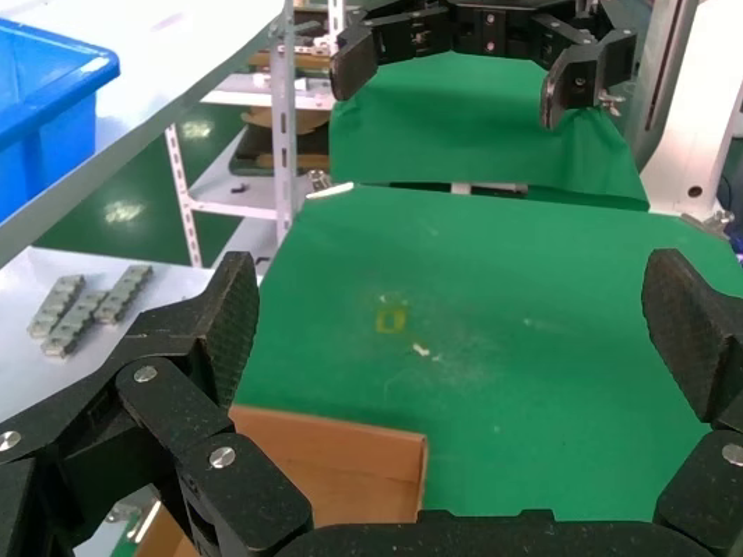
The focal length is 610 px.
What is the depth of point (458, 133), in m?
1.357
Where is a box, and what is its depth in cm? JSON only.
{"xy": [354, 465], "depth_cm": 50.0}
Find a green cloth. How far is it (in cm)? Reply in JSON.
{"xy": [440, 123], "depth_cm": 134.8}
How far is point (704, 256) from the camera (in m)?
0.796
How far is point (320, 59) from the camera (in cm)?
156.2
